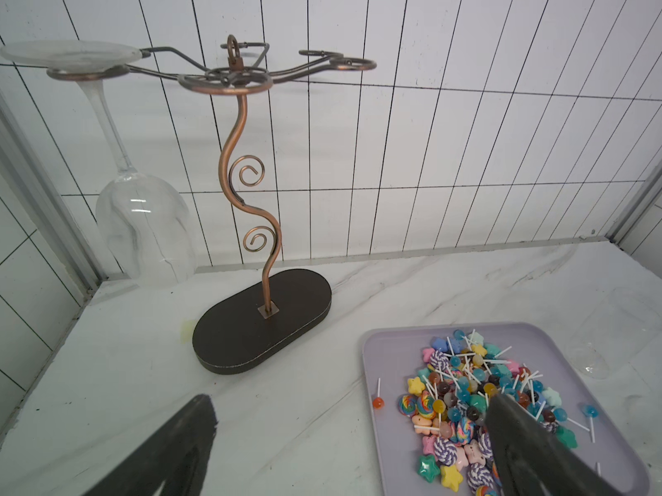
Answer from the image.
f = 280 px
Query: i need the depth for the spot at pixel (478, 461)
A) 28.7 inches
B) 11.5 inches
C) 18.1 inches
D) 7.3 inches
Result: B)
Query: please estimate depth for the spot at pixel (360, 166)
A) 6.2 inches
B) 18.8 inches
C) 10.8 inches
Result: B)
Query: Answer this for the image: the spot at pixel (477, 41) closer to the camera than the spot at pixel (660, 194)?
A) Yes
B) No
Result: A)
Query: what is distance of the spot at pixel (48, 237) to the camera
A) 57.7 inches
B) 10.1 inches
C) 32.2 inches
D) 18.0 inches
Result: D)
Query: How far is the spot at pixel (69, 461) from where the picture was taken?
A) 19.7 inches
B) 11.6 inches
Result: B)
Query: If you measured straight from the spot at pixel (660, 194) to the spot at pixel (477, 41) with a ruler, what would you get?
A) 24.4 inches
B) 13.7 inches
C) 77.1 inches
D) 43.4 inches
Result: A)
